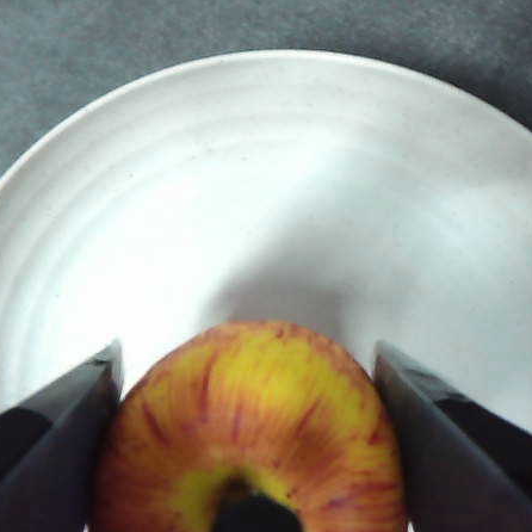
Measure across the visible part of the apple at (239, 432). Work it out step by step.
Real size ≈ 5.3 cm
Opposite edges: (111, 432), (393, 432)
Size in the image = 393 - 111 = 282 px
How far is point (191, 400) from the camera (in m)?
0.096
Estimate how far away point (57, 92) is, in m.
0.171
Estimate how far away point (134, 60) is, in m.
0.168
